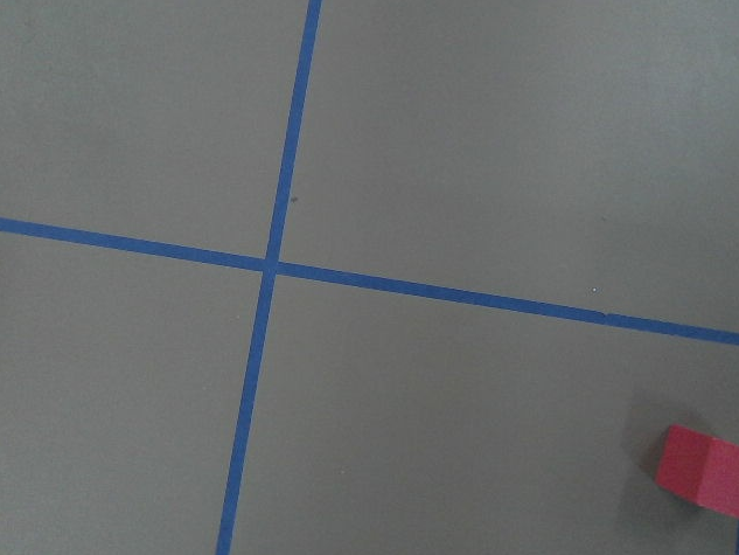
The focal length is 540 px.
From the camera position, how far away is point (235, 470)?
0.41m

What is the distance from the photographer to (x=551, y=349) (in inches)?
16.90

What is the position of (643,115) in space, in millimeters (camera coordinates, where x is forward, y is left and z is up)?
(448, -227, 134)

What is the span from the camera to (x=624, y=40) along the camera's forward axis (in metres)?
0.45

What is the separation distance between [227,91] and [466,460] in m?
0.34

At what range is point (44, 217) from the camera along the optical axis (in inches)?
16.18

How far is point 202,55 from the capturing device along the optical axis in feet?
1.40

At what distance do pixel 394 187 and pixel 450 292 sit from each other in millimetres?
94

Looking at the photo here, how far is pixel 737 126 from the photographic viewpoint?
45.3cm

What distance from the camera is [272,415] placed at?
41.1cm

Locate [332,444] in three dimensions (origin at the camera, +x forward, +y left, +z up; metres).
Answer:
(0.413, 0.028, -0.127)

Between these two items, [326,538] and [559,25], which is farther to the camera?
[559,25]

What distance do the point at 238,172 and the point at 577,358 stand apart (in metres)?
0.30

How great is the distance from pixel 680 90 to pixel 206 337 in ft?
1.43

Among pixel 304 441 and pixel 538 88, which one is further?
pixel 538 88

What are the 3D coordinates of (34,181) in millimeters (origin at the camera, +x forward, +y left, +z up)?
(412, 255, 73)

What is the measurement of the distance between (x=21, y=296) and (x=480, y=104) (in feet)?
1.26

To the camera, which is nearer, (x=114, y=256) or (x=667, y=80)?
(x=114, y=256)

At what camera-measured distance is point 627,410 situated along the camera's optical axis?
430 millimetres

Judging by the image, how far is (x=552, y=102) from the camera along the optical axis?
444 mm

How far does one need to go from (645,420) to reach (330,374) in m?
0.25
